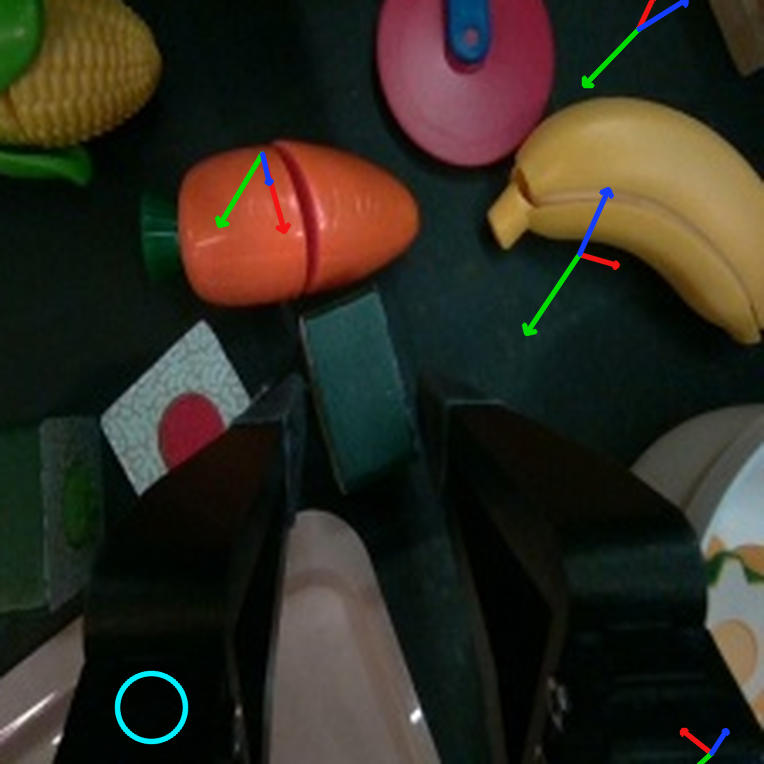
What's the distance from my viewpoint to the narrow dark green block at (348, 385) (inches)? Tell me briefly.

About 5.1 in.

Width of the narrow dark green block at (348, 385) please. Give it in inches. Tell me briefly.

Around 0.8 in, I'd say.

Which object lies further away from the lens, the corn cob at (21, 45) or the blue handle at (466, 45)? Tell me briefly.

The blue handle is the more distant one.

